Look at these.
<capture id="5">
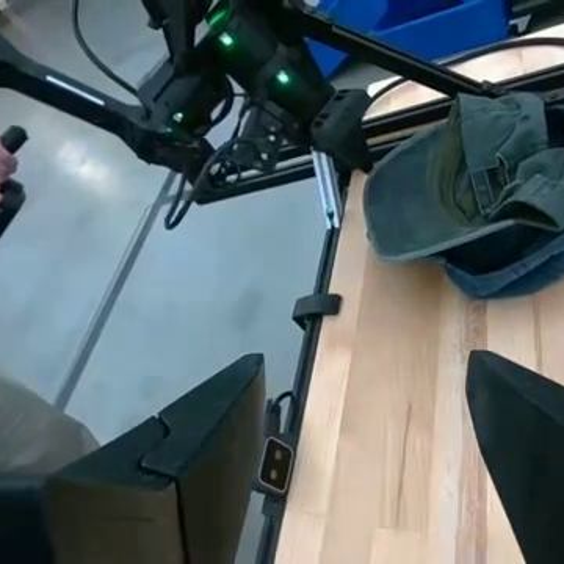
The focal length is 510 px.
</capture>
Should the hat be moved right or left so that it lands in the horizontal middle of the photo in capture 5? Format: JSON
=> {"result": "left"}
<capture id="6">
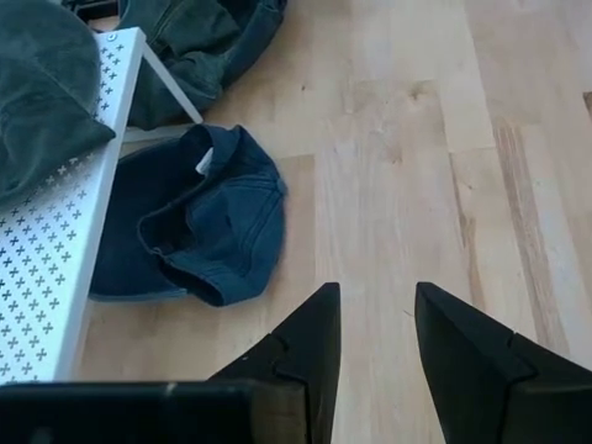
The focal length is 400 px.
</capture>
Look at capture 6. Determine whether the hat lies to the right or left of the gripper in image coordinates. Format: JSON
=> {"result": "left"}
